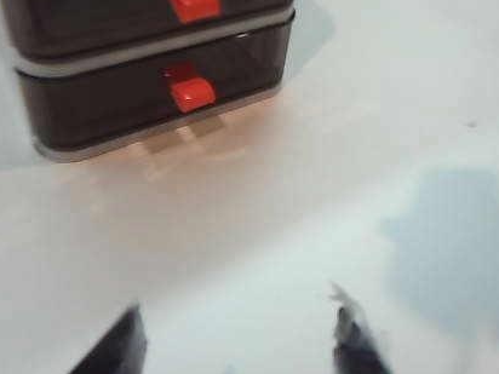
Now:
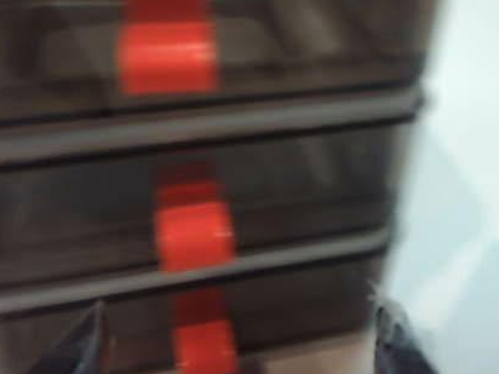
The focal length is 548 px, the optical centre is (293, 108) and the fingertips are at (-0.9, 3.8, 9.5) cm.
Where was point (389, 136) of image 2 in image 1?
out of view
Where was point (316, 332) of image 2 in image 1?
[250, 89]
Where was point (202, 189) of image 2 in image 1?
out of view
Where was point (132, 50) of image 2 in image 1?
out of view
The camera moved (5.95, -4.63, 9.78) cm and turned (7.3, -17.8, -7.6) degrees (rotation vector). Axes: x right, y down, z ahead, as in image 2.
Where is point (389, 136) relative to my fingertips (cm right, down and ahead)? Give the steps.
In image 1: out of view, so can't triangulate
Depth by eye ~ 14.8 cm
Right of the camera = (x - centre x) * depth / focal length = (389 - 293) * 14.8 / 548 = 2.6 cm
Down from the camera = (y - centre y) * depth / focal length = (136 - 108) * 14.8 / 548 = 0.8 cm
Offset = (right, down, depth) - fingertips = (2.6, 0.8, 14.8) - (-0.9, 3.8, 9.5) = (3.5, -3.0, 5.3) cm
Between the fingers? no
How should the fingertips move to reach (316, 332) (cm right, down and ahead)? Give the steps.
In image 1: (250, 89)
Lens distortion: small
Corrected for the turn = (250, 89) rotated by (-7.3, 17.8, 7.6) degrees = (421, 166)
Shift in y = 166 - 332 = -166 px
Pixels from centre = 166 - 108 = 58 px
Depth = (focal length * move down - pixels from centre * move ahead) / shift = (548 * (-4.63) - 58 * 9.78) / (-166) = (-2537.24 - 567.24) / (-166) = -3104.48 / (-166) = 18.7 cm
Right of the camera = (x - centre x) * depth / focal length = (316 - 293) * 18.7 / 548 = 0.8 cm
Down from the camera = (y - centre y) * depth / focal length = (332 - 108) * 18.7 / 548 = 7.6 cm
Offset = (right, down, depth) - fingertips = (0.8, 7.6, 18.7) - (-0.9, 3.8, 9.5) = (1.7, 3.8, 9.2) cm
Between the fingers? no
